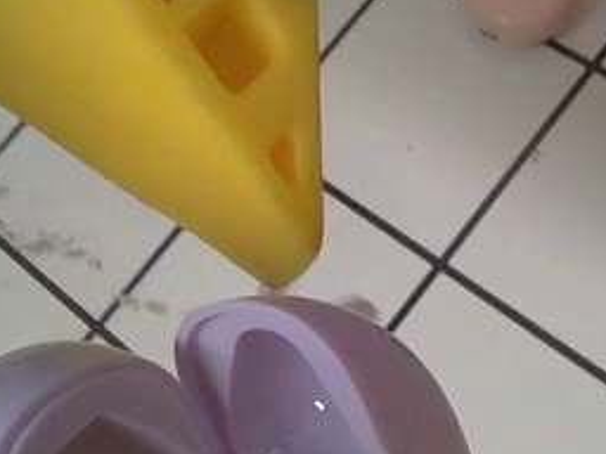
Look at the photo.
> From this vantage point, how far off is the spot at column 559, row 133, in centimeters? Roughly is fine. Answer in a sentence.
In this image, the depth of the spot at column 559, row 133 is roughly 35 cm.
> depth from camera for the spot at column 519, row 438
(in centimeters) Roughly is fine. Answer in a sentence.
Relative to the camera, the spot at column 519, row 438 sits at a depth of 32 cm.
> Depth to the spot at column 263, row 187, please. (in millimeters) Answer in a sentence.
The spot at column 263, row 187 appears at a camera distance of 112 mm.
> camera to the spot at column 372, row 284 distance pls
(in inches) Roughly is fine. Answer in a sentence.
Looking through the camera, the spot at column 372, row 284 is about 14 in away.
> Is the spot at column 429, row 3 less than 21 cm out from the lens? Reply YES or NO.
NO
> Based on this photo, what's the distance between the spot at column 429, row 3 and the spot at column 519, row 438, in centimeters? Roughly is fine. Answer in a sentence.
The actual distance between the spot at column 429, row 3 and the spot at column 519, row 438 is close to 19 cm.
